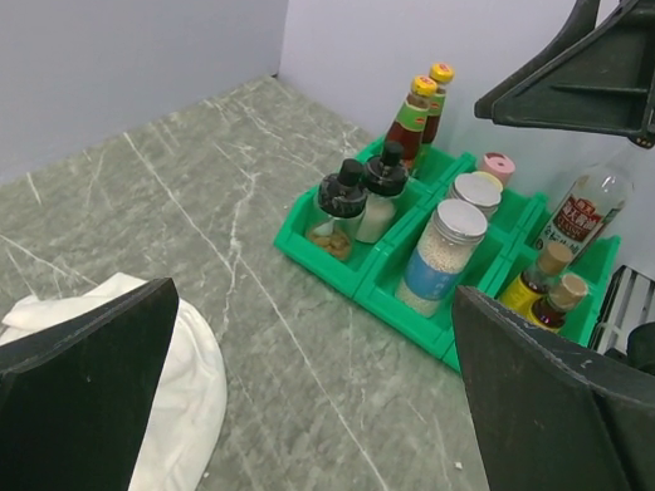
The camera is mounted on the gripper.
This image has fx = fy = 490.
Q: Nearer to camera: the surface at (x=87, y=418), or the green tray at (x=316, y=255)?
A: surface at (x=87, y=418)
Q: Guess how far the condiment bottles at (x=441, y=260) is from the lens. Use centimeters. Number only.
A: 53.0
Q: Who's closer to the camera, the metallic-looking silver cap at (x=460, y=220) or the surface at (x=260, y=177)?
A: metallic-looking silver cap at (x=460, y=220)
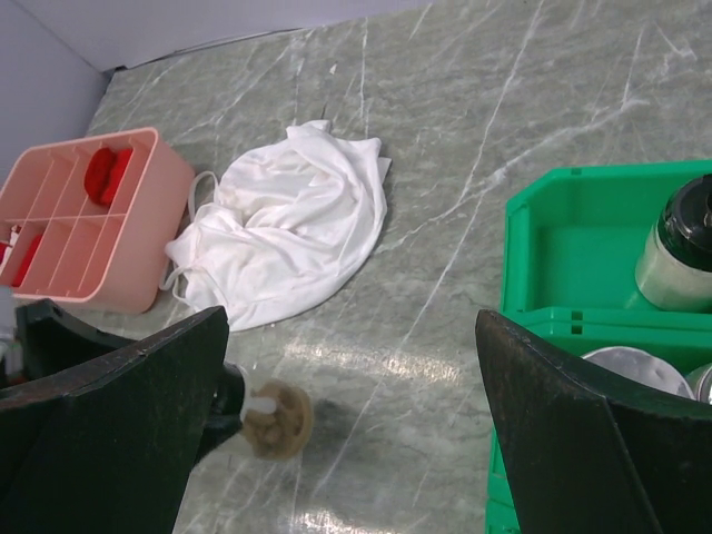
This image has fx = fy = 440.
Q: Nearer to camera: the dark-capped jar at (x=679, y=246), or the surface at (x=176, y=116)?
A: dark-capped jar at (x=679, y=246)
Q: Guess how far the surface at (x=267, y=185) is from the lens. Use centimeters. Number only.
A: 52.7
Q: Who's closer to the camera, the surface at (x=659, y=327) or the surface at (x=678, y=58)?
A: surface at (x=659, y=327)
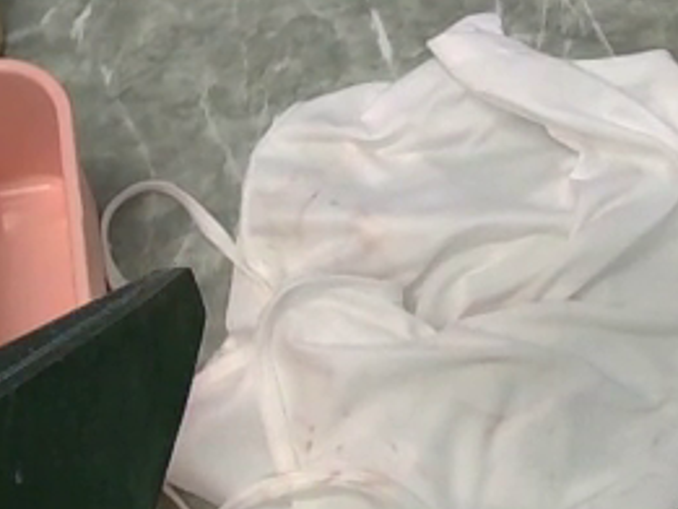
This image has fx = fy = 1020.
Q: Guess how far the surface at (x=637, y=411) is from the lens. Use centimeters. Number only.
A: 41.6
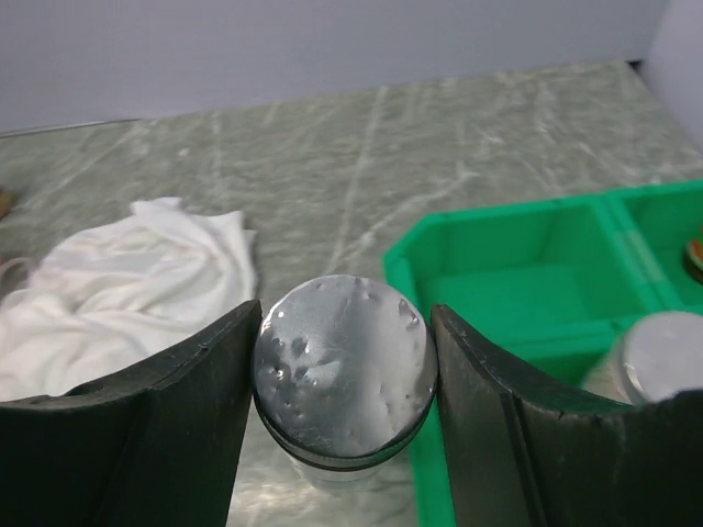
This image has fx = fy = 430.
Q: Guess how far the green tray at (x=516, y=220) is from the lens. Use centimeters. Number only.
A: 35.1
